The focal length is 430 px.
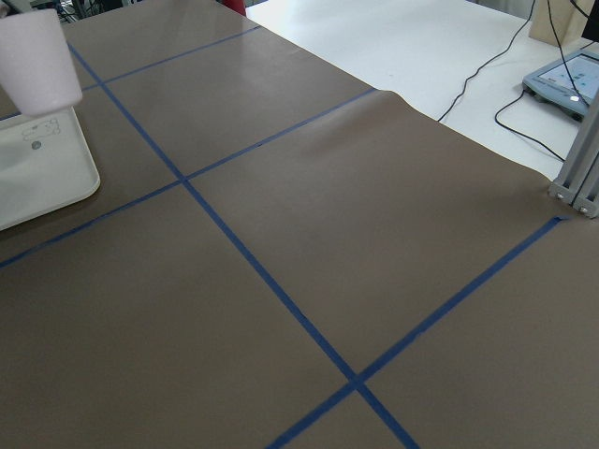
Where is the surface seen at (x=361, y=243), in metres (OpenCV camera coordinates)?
(0.078, 0.026, 0.553)

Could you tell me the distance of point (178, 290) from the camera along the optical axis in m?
0.523

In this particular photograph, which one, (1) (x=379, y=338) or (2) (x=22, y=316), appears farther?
(2) (x=22, y=316)

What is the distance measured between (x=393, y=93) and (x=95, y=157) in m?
0.532

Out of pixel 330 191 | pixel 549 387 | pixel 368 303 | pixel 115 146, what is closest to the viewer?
pixel 549 387

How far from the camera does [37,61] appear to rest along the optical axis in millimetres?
467

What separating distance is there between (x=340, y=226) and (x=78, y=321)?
1.108 feet

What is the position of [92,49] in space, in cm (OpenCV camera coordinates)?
(-49.8, -41.6, 103.2)

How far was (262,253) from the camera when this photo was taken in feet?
1.820

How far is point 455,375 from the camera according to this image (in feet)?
1.401

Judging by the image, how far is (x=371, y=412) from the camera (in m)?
0.408

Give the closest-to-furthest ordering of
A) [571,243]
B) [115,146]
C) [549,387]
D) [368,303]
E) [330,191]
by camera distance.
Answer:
[549,387] → [368,303] → [571,243] → [330,191] → [115,146]

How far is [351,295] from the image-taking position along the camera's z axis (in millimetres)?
500

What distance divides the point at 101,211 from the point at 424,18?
3.539 ft

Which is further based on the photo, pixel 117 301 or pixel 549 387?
pixel 117 301

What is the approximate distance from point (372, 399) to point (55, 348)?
0.349m

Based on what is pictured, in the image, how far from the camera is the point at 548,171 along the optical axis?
78.0 cm

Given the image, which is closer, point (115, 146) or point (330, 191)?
point (330, 191)

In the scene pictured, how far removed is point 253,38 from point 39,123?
0.490 meters

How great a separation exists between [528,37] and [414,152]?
729mm

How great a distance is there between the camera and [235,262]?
547 millimetres

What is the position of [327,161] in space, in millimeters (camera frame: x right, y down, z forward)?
(41, -96, 674)

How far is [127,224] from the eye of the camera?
0.609m
